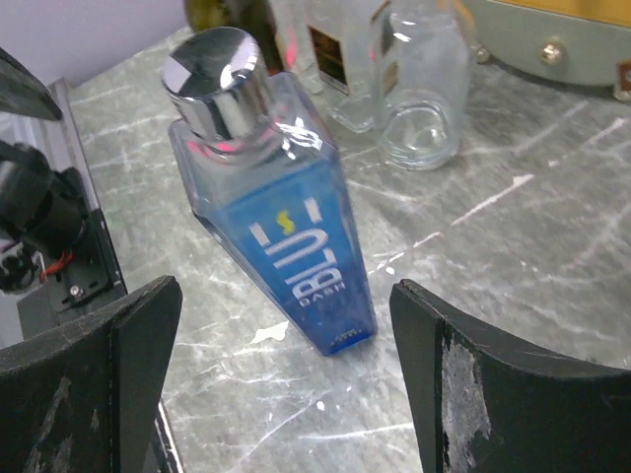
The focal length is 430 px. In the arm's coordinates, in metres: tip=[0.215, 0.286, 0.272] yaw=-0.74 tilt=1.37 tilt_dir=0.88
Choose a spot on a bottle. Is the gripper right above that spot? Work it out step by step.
Bottle: pixel (257, 158)
Going straight down, the gripper lands at: (356, 394)
Error right in the picture ≈ -0.006 m
Error up in the picture ≈ 0.044 m
Picture right, in the arm's axes = (cos(yaw), sin(yaw)) = (cos(-0.74), sin(-0.74)) = (0.738, -0.674)
Picture up, in the arm's axes = (-sin(yaw), cos(yaw)) = (0.674, 0.738)
Move = error right × picture right + error up × picture up = -0.006 × (0.738, -0.674) + 0.044 × (0.674, 0.738) = (0.025, 0.037) m
New position = tip + move = (0.215, 0.286) + (0.025, 0.037) = (0.240, 0.323) m
Length of the move = √(0.025² + 0.037²) = 0.045 m
Lined up (within 0.02 m)? 0.045 ≥ 0.02, so no
